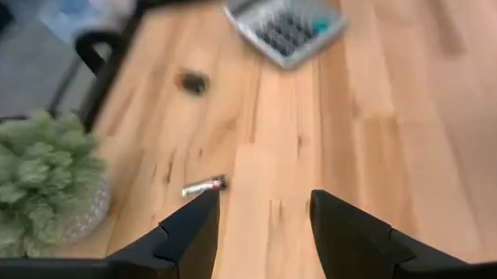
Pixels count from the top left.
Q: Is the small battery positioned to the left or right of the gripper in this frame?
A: left
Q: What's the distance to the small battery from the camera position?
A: about 12.7 inches
